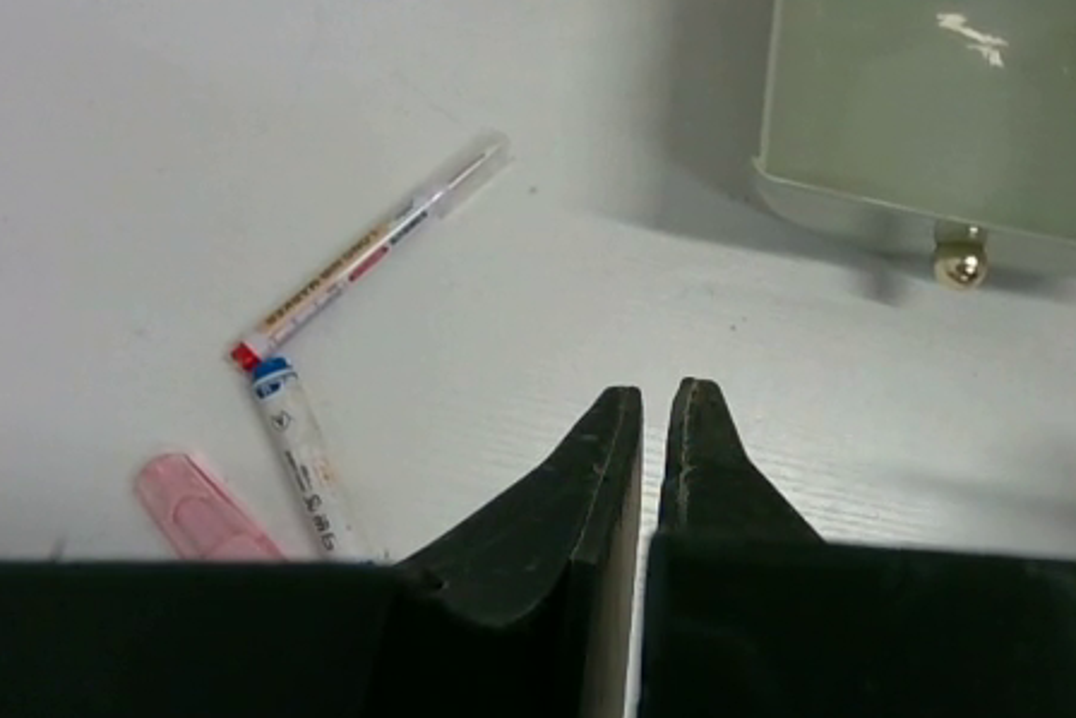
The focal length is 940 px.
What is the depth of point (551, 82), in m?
0.401
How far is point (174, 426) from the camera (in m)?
0.328
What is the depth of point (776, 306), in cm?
40.5
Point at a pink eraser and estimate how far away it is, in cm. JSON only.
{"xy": [186, 500], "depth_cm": 31.7}
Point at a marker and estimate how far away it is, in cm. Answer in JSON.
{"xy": [455, 183], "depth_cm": 37.7}
